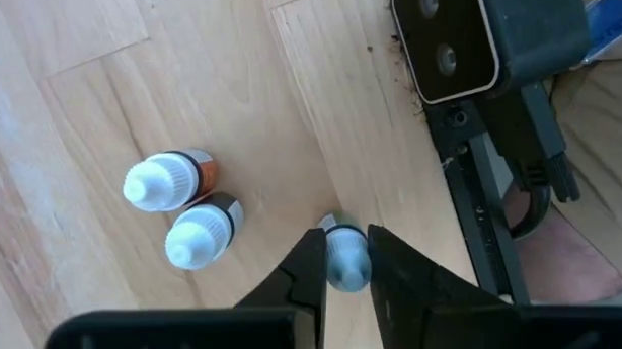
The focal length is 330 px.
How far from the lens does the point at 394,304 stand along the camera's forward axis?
0.248ft

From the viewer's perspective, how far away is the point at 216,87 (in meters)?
0.13

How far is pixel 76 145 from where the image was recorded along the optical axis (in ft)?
0.42

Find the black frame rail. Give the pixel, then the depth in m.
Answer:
(491, 226), 0.139 m

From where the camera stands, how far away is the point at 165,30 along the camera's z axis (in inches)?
4.90

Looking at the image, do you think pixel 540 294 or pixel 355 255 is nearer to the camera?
pixel 355 255

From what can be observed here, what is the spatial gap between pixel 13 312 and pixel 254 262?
0.10m

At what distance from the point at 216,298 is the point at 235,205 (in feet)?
0.14

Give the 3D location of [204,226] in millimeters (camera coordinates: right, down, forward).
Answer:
(-31, 15, 95)

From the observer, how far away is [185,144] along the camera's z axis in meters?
0.13

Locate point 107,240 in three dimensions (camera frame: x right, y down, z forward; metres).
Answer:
(-0.082, 0.027, 0.132)

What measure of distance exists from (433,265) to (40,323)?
0.16 m

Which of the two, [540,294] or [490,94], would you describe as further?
[540,294]

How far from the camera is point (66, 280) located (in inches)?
5.22

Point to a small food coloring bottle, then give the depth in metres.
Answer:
[345,261], 0.088 metres

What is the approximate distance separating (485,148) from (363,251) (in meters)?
0.08

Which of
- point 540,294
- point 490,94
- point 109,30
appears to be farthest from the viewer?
point 540,294

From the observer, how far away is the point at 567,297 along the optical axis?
0.15 meters

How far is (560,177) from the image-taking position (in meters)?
0.10
